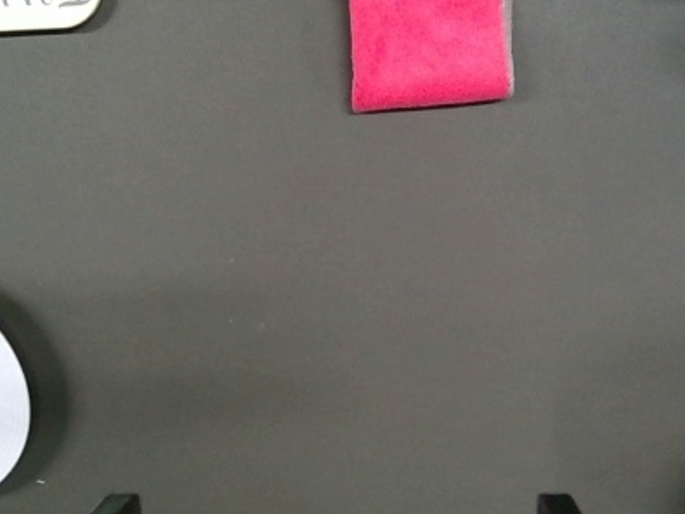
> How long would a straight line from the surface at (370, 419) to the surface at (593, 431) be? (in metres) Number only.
0.196
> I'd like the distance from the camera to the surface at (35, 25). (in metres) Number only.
0.515
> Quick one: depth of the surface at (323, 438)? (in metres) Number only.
0.585
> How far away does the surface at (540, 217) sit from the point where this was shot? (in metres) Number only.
0.533
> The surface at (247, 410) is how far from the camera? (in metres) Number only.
0.583
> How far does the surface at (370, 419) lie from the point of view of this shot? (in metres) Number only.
0.579
